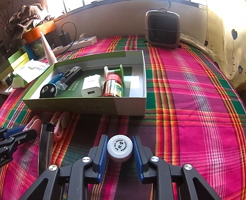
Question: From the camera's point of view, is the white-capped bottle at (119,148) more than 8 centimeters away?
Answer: Yes.

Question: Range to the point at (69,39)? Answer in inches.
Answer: 18.2 inches.

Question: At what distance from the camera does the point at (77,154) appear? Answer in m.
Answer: 0.119 meters.

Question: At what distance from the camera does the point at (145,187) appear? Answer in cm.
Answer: 8.7 centimeters.

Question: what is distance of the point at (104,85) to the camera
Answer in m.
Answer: 0.162 meters.

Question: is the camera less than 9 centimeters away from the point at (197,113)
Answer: No.

